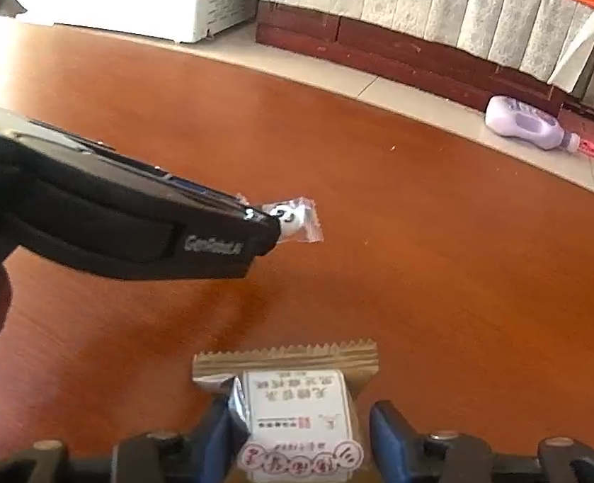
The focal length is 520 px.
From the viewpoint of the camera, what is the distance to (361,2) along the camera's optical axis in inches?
67.76

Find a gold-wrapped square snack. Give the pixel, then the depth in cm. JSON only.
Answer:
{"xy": [291, 408], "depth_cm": 11.8}

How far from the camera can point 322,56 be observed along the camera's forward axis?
1915 millimetres

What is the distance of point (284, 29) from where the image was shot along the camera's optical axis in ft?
6.28

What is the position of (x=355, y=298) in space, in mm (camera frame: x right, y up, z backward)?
(29, -28, -257)

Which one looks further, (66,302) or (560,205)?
(560,205)

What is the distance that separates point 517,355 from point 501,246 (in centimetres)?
9.0

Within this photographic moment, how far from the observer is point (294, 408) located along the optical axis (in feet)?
0.39

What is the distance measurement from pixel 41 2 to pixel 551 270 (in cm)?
240.2

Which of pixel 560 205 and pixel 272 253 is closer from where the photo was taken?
pixel 272 253

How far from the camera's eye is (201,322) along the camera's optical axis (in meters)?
0.23

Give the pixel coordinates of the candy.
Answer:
[294,215]

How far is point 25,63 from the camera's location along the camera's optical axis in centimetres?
44.8

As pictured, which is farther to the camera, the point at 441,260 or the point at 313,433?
the point at 441,260

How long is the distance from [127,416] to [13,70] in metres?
0.40

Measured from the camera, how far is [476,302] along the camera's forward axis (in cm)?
26.7

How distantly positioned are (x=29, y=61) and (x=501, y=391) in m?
0.50

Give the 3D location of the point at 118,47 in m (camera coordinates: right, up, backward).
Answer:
(-0.183, 0.203, -0.495)

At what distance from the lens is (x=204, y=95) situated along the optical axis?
418 millimetres
